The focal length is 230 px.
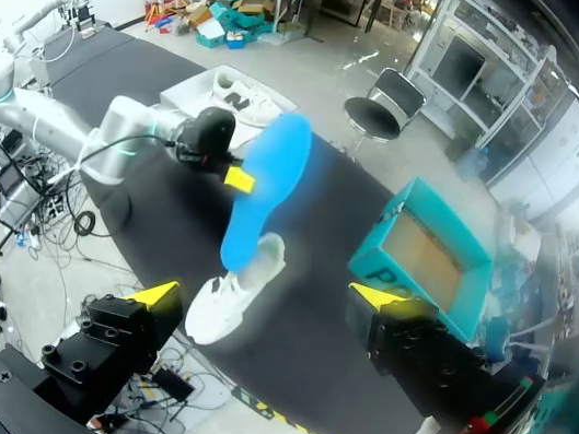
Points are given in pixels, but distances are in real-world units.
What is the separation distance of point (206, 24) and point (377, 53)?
288.7 cm

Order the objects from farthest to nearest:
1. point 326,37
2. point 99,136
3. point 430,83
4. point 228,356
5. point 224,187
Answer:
point 326,37, point 430,83, point 224,187, point 228,356, point 99,136

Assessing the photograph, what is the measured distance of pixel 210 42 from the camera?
2254 millimetres

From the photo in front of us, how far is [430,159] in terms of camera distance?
2.063 m

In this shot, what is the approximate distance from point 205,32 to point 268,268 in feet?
10.989

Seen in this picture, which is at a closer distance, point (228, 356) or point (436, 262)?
point (228, 356)

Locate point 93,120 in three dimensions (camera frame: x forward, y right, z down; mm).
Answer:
(624, -788, -384)

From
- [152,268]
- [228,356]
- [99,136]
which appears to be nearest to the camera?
[99,136]

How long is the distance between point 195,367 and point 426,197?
48.18 inches

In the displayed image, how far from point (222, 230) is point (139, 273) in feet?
0.800

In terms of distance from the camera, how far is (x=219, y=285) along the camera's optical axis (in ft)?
1.449

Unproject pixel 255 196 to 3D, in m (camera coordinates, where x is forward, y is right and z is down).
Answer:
(0.312, -0.046, -0.028)

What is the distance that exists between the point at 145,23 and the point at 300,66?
358.2 centimetres

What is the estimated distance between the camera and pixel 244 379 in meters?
0.423

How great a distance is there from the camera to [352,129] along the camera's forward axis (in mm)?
1992

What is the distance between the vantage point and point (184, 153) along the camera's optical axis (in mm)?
338

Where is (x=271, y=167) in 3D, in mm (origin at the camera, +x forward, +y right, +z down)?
(290, -22, -63)

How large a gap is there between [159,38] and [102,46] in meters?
2.253

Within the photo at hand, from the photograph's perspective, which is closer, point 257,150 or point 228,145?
point 257,150

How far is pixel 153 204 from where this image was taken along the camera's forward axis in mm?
548

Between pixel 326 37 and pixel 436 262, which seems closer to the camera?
pixel 436 262

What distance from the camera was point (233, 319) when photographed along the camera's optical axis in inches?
16.94

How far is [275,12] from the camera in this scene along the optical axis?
231.0 cm
